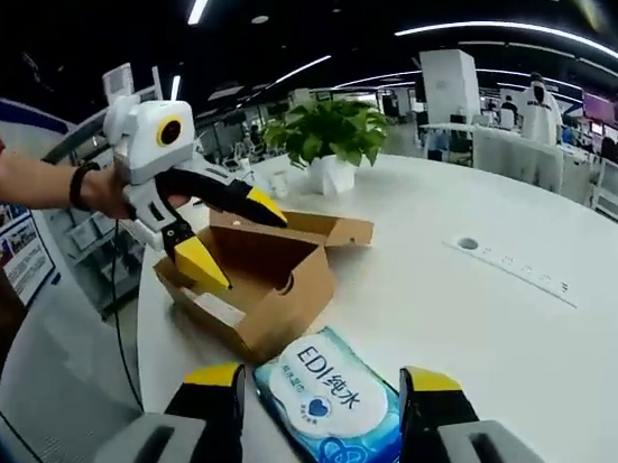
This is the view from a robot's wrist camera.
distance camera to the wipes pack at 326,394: 0.146 m
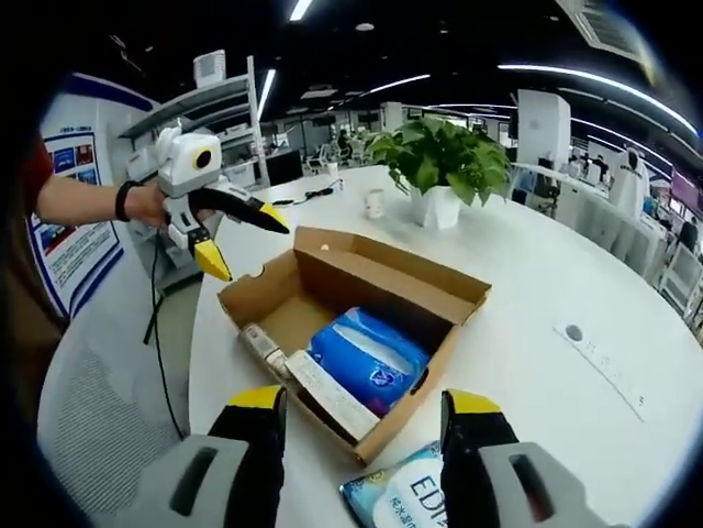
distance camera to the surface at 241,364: 0.296 m
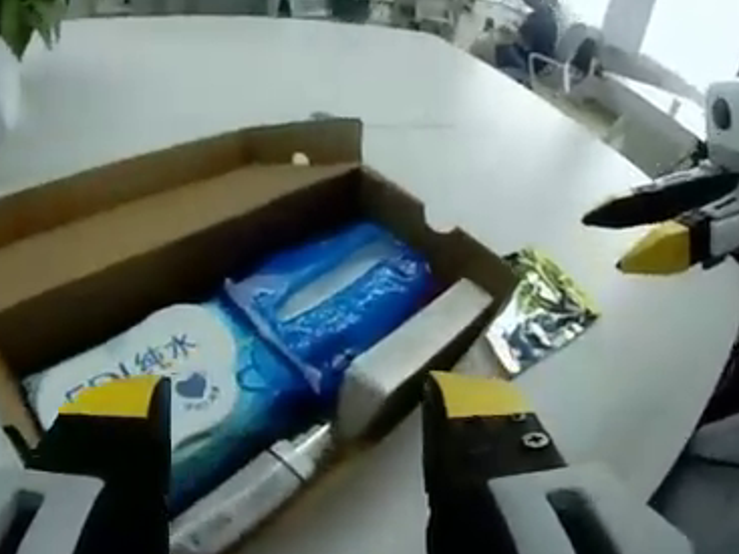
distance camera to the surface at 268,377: 0.218 m
